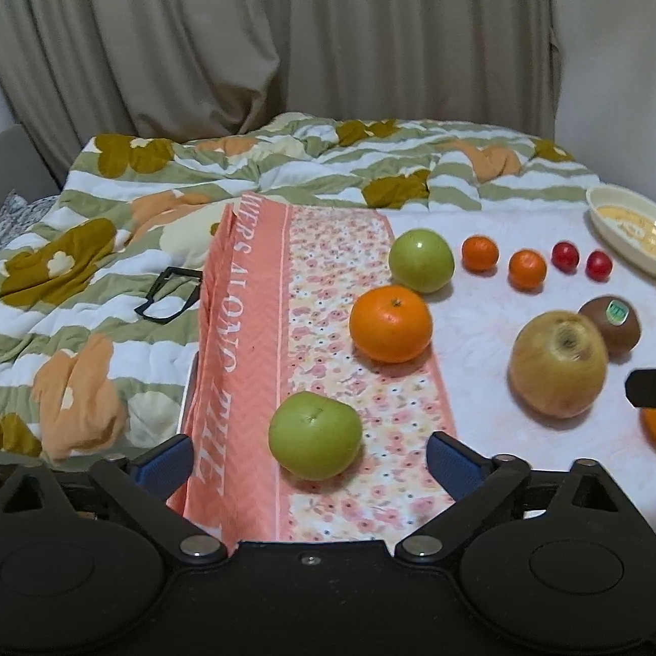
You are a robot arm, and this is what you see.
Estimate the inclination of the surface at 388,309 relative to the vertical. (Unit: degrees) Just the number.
69
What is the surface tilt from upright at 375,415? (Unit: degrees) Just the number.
90
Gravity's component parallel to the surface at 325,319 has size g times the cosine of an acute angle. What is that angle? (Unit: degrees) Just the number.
89
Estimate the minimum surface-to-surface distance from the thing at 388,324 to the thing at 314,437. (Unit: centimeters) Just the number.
5.5
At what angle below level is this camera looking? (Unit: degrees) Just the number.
47
